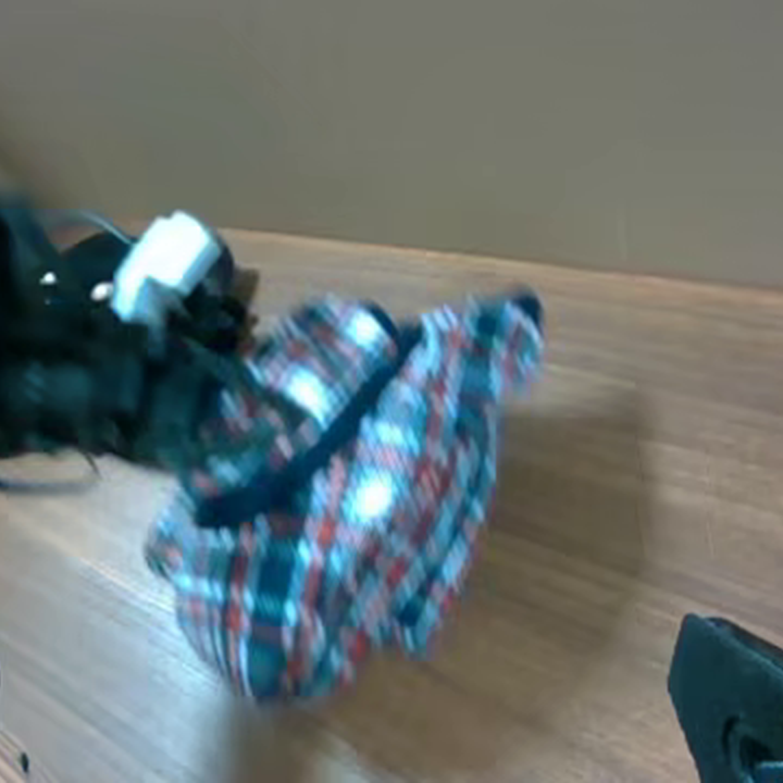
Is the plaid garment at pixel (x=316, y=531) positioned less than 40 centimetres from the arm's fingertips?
yes
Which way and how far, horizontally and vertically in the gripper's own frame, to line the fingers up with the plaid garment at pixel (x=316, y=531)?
left 1.7 centimetres, down 12.9 centimetres
